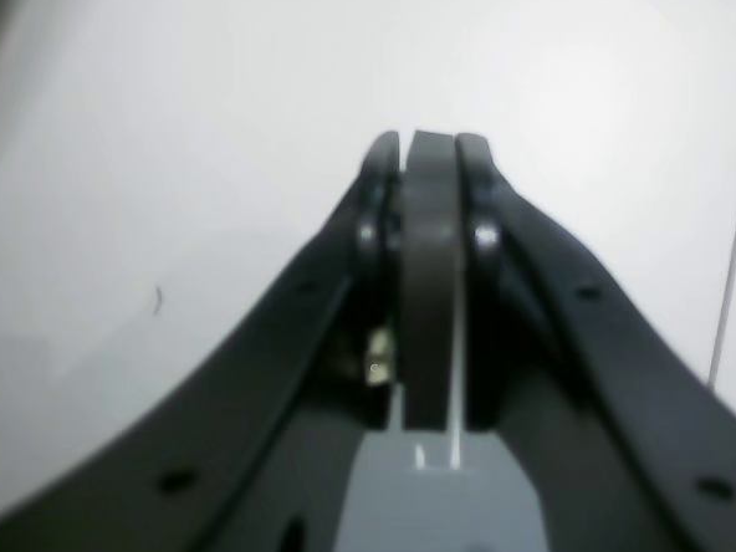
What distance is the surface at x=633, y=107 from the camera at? 6.5 in
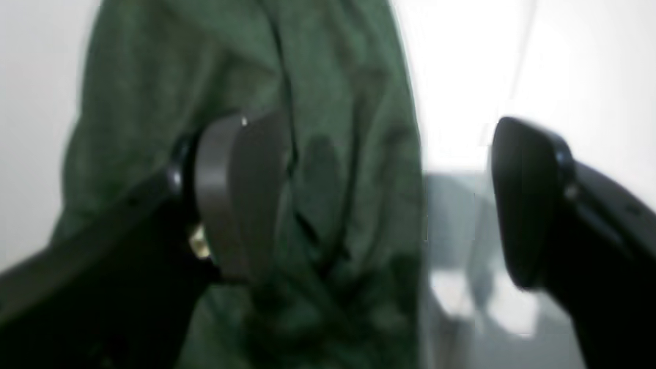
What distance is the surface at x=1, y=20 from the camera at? 9.0 in
